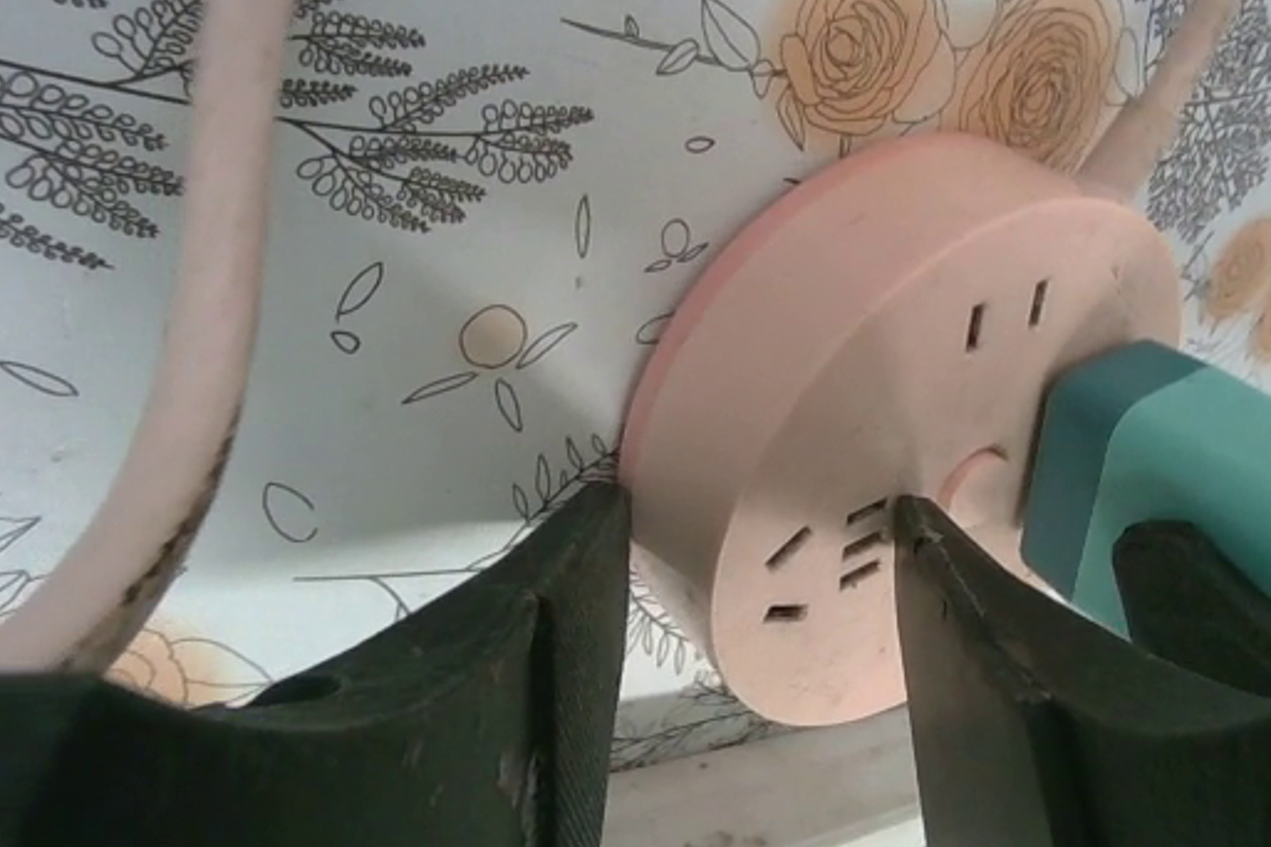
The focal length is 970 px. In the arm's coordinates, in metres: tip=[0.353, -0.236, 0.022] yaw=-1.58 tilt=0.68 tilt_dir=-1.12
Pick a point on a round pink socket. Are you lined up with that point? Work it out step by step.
Round pink socket: at (883, 409)
Spot straight below the gripper: (756, 507)
Gap right in the image ≈ 0.012 m
Gap up in the image ≈ 0.021 m
Image right, in the arm's axes = (cos(yaw), sin(yaw)) = (cos(-1.58), sin(-1.58)) = (-0.009, -1.000)
Image up, in the arm's axes = (-sin(yaw), cos(yaw)) = (1.000, -0.009)
Move = gap right × image right + gap up × image up = 0.012 × (-0.009, -1.000) + 0.021 × (1.000, -0.009) = (0.021, -0.012) m
Goal = tip + move = (0.353, -0.236) + (0.021, -0.012) = (0.374, -0.248) m
Length of the move = √(0.021² + (-0.012)²) = 0.024 m
Lined up (within 0.02 m)? 0.024 ≥ 0.02, so no
